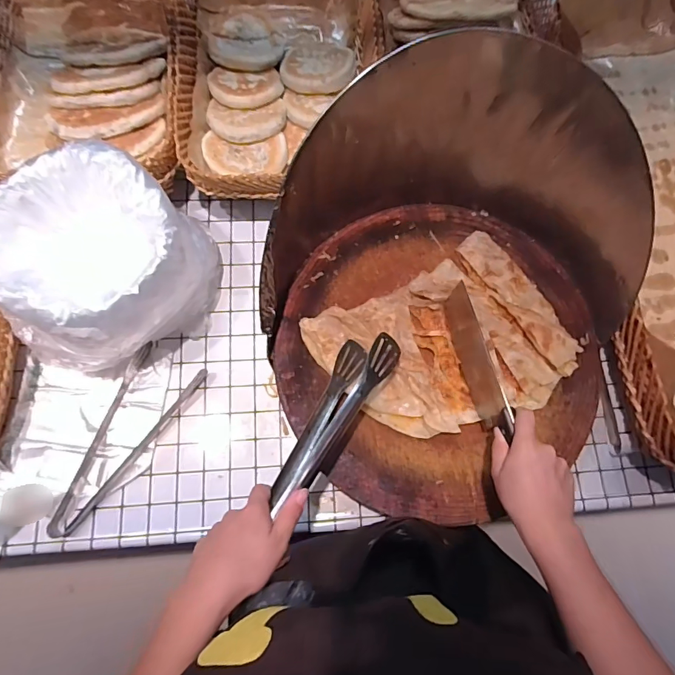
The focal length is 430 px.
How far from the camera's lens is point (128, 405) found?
630 mm

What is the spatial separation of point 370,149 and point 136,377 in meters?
0.45

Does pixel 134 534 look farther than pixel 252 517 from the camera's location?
Yes

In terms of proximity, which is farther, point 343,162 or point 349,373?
point 349,373

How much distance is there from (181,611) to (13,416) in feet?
1.39

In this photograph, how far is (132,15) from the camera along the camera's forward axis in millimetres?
735

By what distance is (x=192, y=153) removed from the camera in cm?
63.2

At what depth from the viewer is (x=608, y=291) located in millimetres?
613

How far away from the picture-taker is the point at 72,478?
1.944 ft

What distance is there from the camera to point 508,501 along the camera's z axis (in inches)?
16.68

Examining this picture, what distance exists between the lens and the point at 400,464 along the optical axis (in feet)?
1.82

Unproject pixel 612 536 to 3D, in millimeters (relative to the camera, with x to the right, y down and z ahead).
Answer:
(986, 711, 1435)

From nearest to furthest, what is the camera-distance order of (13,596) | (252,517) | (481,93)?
(252,517) < (481,93) < (13,596)

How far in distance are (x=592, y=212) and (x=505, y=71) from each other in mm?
307

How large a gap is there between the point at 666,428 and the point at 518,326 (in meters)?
0.22

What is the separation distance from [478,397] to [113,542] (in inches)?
21.00

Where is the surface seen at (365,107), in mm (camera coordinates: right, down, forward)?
(32, -233, 448)

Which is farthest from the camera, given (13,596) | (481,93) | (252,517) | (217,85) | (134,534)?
(13,596)

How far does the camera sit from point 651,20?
0.76m

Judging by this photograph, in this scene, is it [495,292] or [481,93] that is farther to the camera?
[495,292]

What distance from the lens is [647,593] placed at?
1.35 metres

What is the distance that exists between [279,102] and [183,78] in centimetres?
13.7

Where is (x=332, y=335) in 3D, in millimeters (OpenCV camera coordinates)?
(-3, -1, 585)
